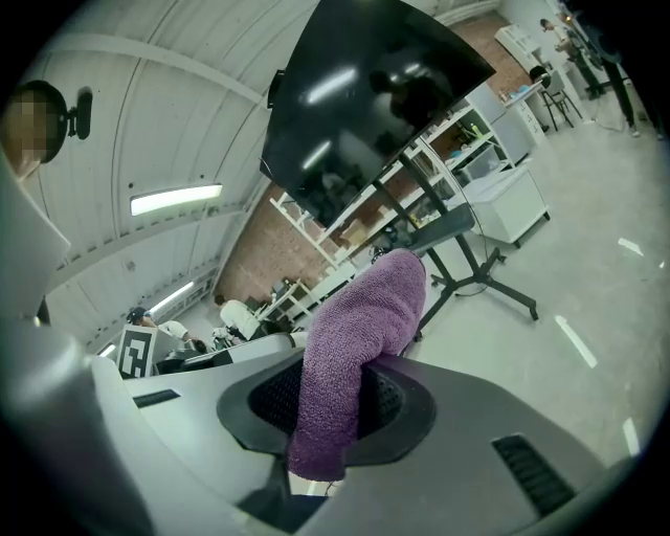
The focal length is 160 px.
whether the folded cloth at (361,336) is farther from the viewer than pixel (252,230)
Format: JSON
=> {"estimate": false}
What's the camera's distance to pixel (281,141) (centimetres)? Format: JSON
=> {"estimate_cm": 78.3}
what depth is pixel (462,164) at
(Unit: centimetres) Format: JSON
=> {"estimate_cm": 157.2}
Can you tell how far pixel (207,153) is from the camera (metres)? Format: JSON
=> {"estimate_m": 1.493}
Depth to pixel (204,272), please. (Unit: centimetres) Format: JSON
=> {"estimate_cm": 358.4}
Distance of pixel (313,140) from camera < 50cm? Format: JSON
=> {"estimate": false}
